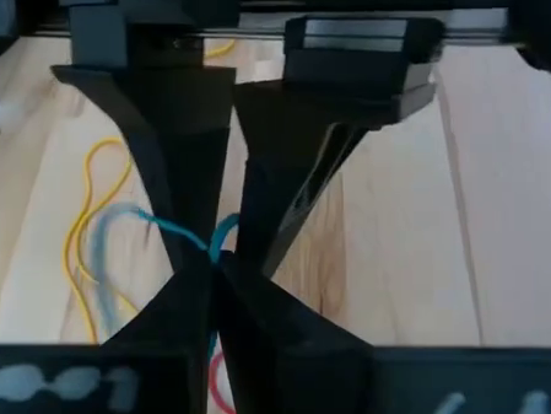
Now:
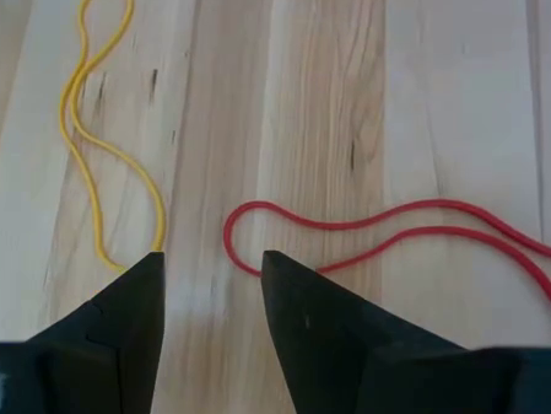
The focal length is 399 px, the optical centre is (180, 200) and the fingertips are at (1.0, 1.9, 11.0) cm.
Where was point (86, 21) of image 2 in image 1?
[91, 170]
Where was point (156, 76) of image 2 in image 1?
[150, 225]
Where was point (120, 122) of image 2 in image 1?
[118, 263]
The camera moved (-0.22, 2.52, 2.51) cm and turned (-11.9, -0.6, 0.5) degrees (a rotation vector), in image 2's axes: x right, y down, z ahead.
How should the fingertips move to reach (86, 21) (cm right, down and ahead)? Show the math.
Match in image 1: (91, 170)
Lens distortion: small
With the camera's turn undone = (91, 170) rotated by (11.9, 0.6, -0.5) degrees = (91, 85)
Parallax in y = 85 - 21 = 64 px
Pixels from centre = 85 - 200 = -115 px
Depth = (focal length * move down - pixels from centre * move ahead) / parallax = (399 * 2.52 - (-115) * 2.51) / 64 = (1005.48 - (-288.65)) / 64 = 1294.13 / 64 = 20.2 cm
Right of the camera = (x - centre x) * depth / focal length = (86 - 180) * 20.2 / 399 = -4.8 cm
Down from the camera = (y - centre y) * depth / focal length = (21 - 200) * 20.2 / 399 = -9.1 cm
From the fingertips = (right, down, depth) - fingertips = (-4.8, -9.1, 20.2) - (1.0, 1.9, 11.0) = (-5.8, -11.0, 9.2) cm
Would the fingertips close on that exact spot? no
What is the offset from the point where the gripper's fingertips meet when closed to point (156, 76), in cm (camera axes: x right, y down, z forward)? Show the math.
Match in image 1: (150, 225)
Lens distortion: small
With the camera's turn undone = (150, 225) rotated by (11.9, 0.6, -0.5) degrees = (154, 142)
Parallax in y = 142 - 76 = 66 px
Pixels from centre = 142 - 200 = -58 px
Depth = (focal length * move down - pixels from centre * move ahead) / parallax = (399 * 2.52 - (-58) * 2.51) / 66 = (1005.48 - (-145.58)) / 66 = 1151.06 / 66 = 17.4 cm
Right of the camera = (x - centre x) * depth / focal length = (156 - 180) * 17.4 / 399 = -1.0 cm
Down from the camera = (y - centre y) * depth / focal length = (76 - 200) * 17.4 / 399 = -5.4 cm
From the fingertips = (right, down, depth) - fingertips = (-1.0, -5.4, 17.4) - (1.0, 1.9, 11.0) = (-2.0, -7.3, 6.4) cm
Would the fingertips close on that exact spot? no
